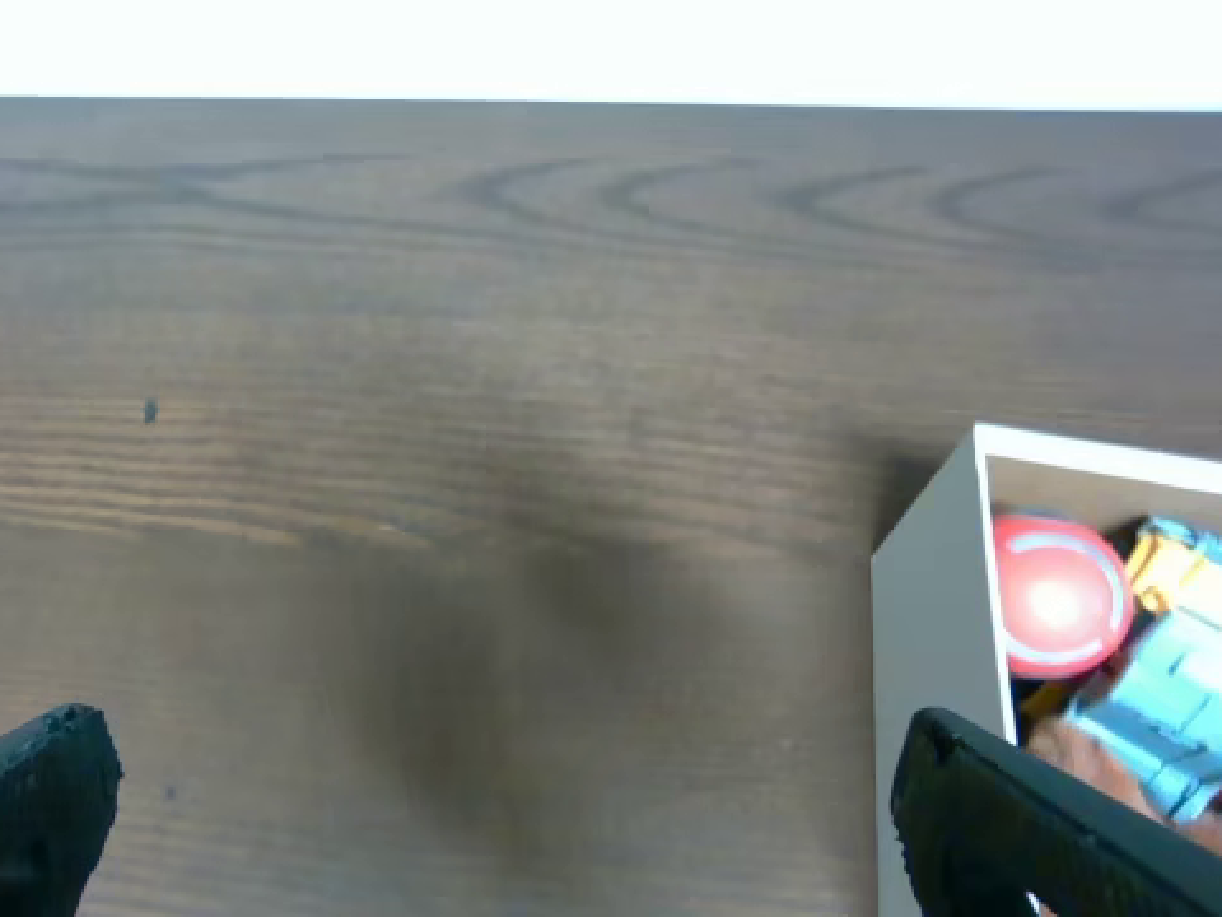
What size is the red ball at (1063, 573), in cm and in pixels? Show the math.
Actual span ≈ 5.0 cm
Endpoints: (1057, 519), (1074, 674)
Apparent span = sqrt((1074 - 1057)^2 + (674 - 519)^2) = 156 px
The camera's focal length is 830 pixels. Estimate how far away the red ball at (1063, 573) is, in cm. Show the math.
Distance from the camera = focal length * actual span / apparent span = 830 * 5.0 / 156 = 26.6 cm
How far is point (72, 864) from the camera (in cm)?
9.0
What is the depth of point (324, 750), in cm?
33.1
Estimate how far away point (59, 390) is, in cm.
43.7
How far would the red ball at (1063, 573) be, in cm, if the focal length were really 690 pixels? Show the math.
Distance from the camera = focal length * actual span / apparent span = 690 * 5.0 / 156 = 22.1 cm
